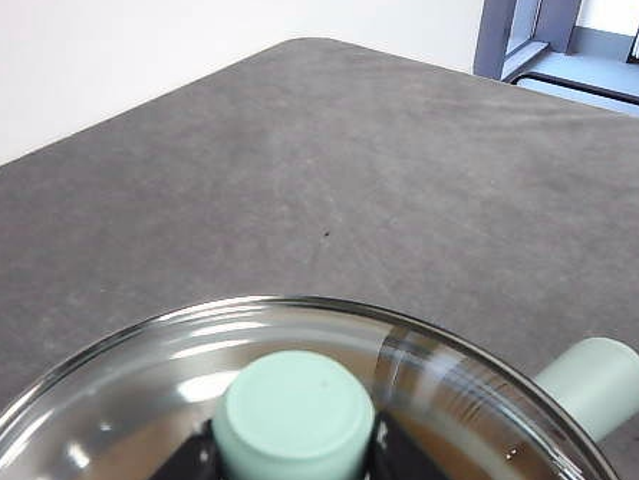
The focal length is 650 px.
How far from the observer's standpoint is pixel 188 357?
0.186m

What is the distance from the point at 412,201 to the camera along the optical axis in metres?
0.546

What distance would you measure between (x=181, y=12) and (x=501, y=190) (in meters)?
0.371

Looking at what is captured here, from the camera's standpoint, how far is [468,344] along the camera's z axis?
0.604 feet

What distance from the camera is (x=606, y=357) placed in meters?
0.238

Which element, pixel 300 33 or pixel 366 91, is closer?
pixel 366 91

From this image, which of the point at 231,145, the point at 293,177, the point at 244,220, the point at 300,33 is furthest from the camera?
the point at 300,33

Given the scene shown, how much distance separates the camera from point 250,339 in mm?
193

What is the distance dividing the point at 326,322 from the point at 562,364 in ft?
0.326

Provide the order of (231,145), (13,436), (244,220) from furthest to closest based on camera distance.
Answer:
(231,145), (244,220), (13,436)

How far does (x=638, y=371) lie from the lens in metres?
0.237

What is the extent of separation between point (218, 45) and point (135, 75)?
121 mm

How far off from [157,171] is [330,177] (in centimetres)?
15.2

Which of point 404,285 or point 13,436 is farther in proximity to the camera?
point 404,285

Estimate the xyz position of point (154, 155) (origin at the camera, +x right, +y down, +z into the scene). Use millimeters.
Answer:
(-150, -76, 593)

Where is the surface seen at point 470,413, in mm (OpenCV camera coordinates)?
(41, 47, 177)

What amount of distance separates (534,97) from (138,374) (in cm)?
64.3

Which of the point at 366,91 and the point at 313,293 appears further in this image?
the point at 366,91

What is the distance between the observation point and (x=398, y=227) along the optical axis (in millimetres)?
514

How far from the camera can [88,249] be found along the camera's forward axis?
475 millimetres

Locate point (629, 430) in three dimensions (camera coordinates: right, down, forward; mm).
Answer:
(170, 105, 361)

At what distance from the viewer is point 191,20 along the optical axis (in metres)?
0.696

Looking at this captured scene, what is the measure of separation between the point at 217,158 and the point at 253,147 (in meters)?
0.039
